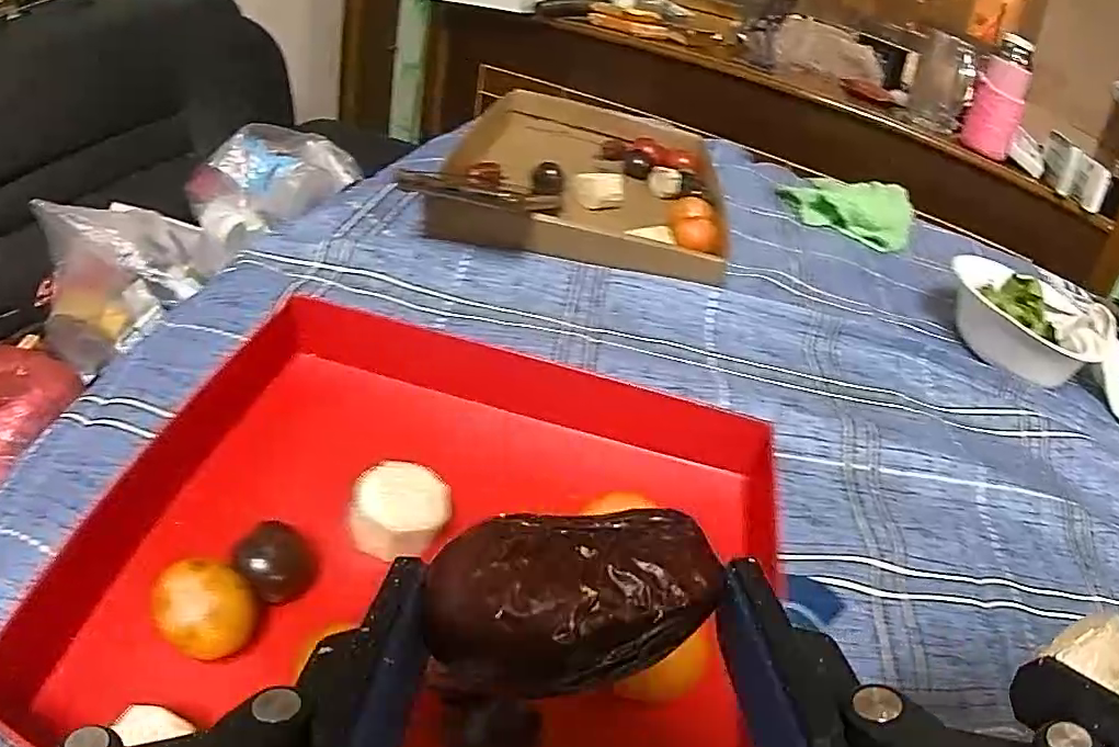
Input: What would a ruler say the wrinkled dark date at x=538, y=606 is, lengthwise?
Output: About 4.8 centimeters.
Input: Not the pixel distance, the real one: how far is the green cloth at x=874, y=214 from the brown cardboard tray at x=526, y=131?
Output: Looks like 36.1 centimeters.
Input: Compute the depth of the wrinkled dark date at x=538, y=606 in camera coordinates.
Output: 9.8 centimeters from the camera.
